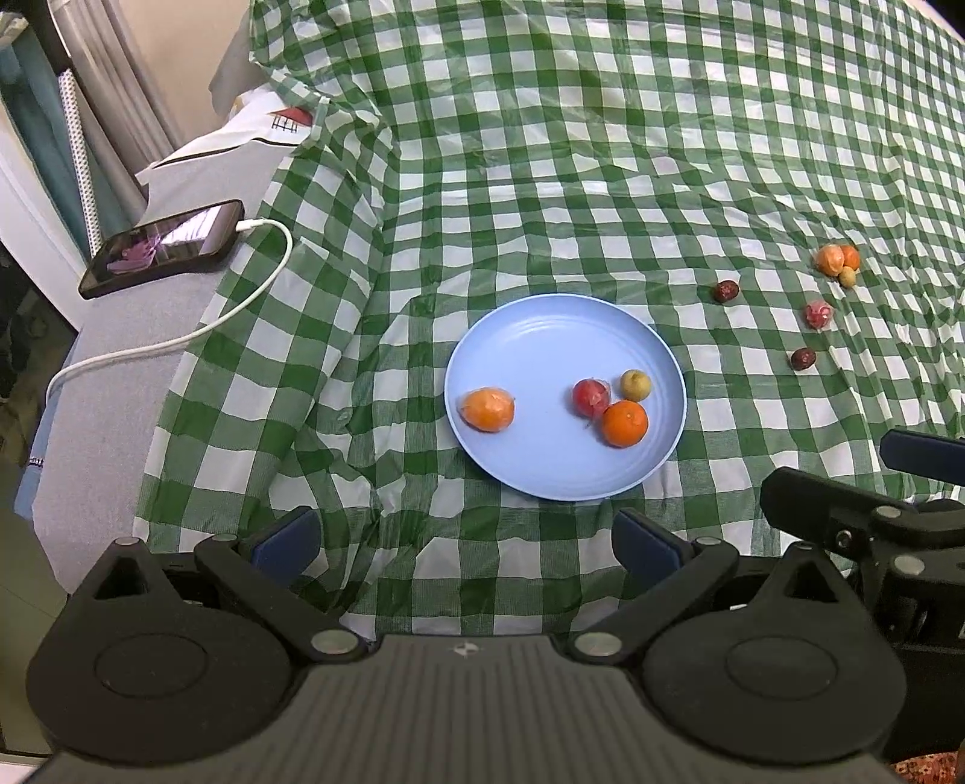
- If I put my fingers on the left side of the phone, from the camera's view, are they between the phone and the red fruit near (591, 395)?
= no
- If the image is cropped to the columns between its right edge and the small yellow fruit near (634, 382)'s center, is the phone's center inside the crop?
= no
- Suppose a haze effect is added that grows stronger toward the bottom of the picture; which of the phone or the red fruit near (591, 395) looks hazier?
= the red fruit
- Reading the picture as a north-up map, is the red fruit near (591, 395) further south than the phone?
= yes
